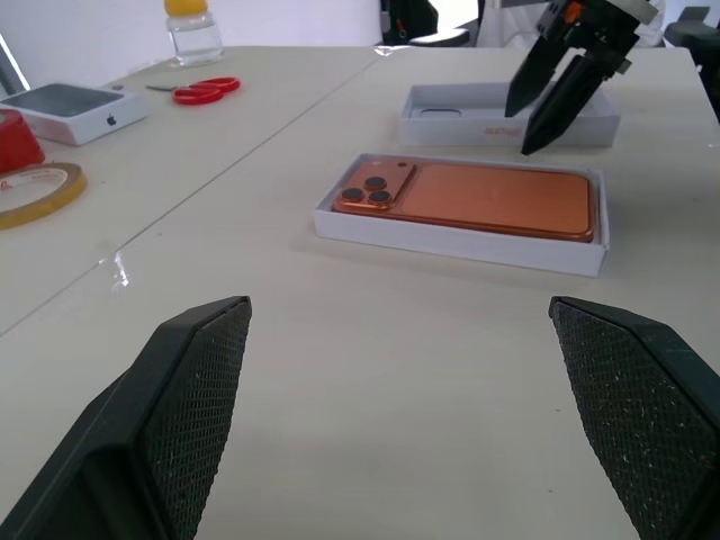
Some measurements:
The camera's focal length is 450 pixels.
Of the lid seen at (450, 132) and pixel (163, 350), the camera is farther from the lid seen at (450, 132).
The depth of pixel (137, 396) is 61 mm.
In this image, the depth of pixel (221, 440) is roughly 81 mm.
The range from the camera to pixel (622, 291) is 232 mm.
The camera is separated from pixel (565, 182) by 288 mm.
